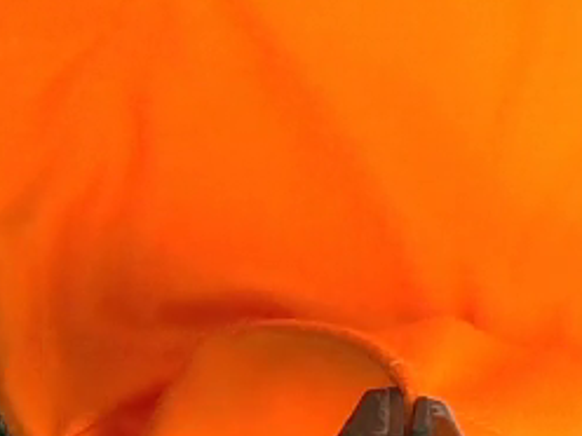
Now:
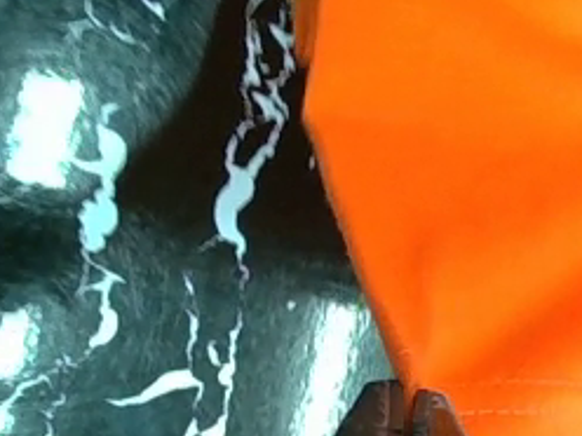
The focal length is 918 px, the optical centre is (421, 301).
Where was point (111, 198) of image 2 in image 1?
out of view
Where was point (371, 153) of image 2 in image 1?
out of view
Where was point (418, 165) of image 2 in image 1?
out of view
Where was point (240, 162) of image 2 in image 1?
out of view
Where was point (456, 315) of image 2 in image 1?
out of view
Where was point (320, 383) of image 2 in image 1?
out of view
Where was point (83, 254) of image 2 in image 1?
out of view
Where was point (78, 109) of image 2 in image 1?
out of view
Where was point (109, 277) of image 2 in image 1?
out of view
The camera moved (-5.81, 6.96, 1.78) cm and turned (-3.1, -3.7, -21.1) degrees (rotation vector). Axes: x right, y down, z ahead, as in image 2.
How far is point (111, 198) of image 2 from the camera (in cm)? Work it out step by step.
In image 1: out of view, so can't triangulate
Estimated depth ≈ 21.5 cm
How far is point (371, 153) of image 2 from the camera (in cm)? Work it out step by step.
In image 1: out of view, so can't triangulate
Estimated depth ≈ 22.1 cm
